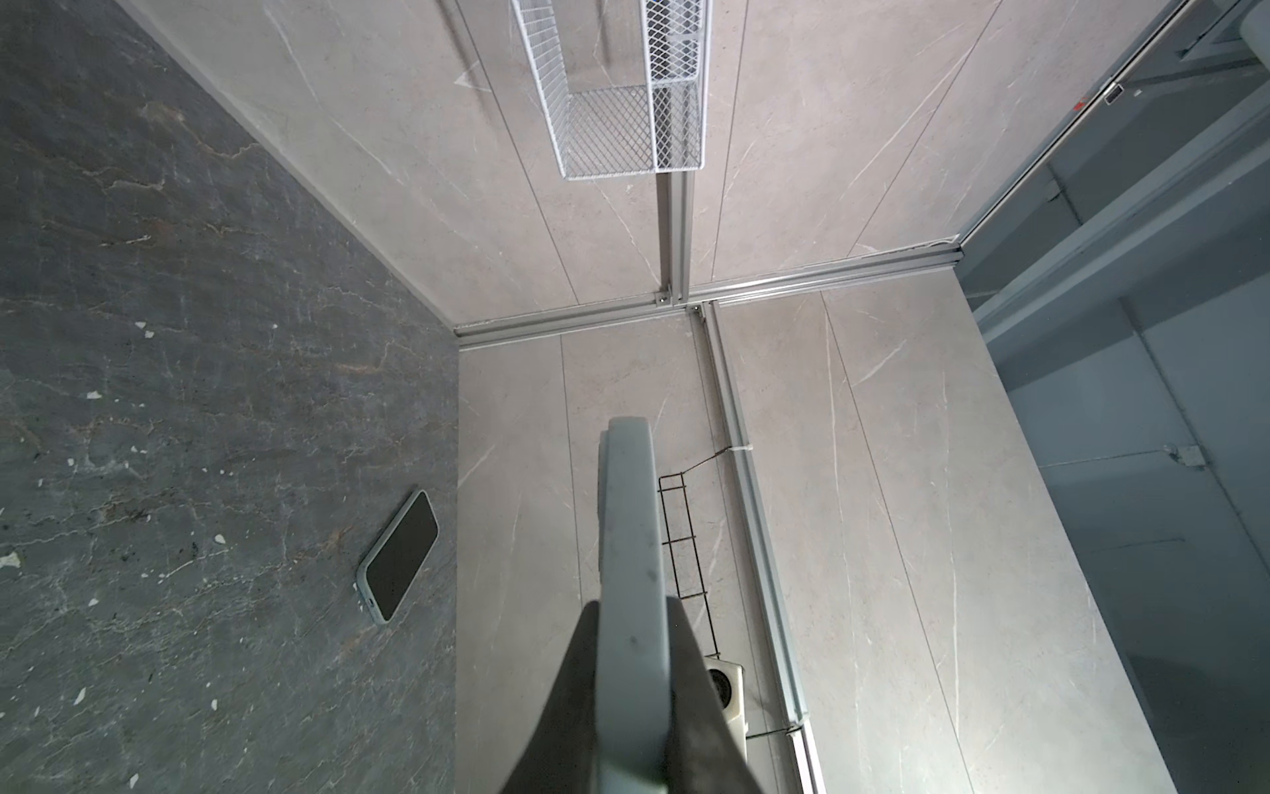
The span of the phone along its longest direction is 14 centimeters.
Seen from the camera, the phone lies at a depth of 51 centimeters.
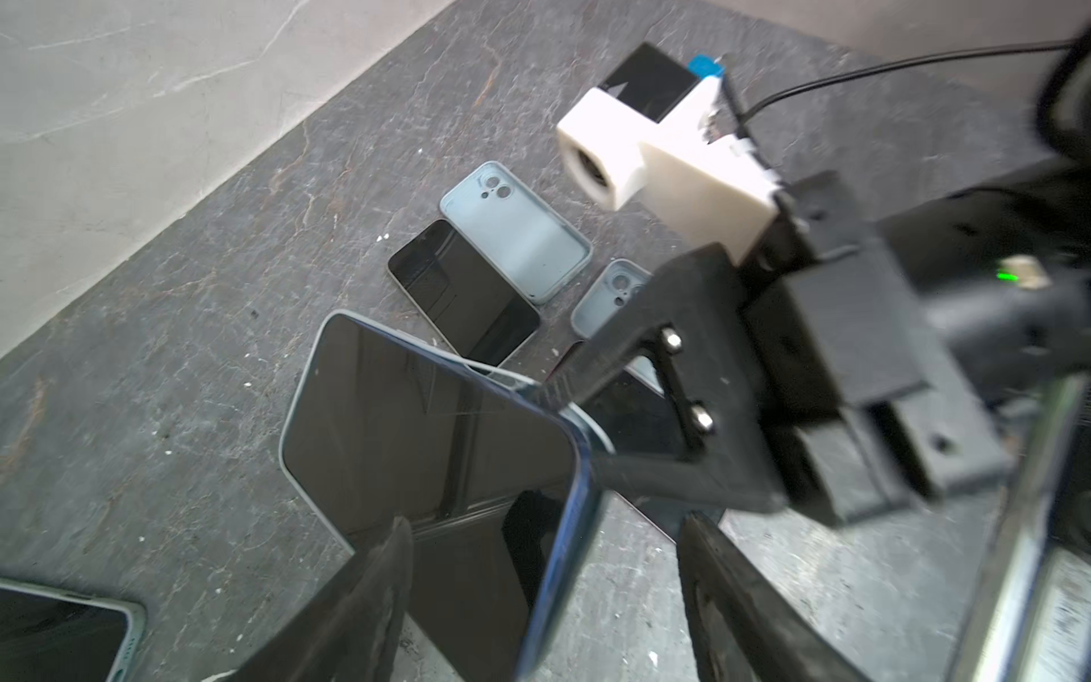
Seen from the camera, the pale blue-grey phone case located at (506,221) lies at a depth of 36 centimeters.
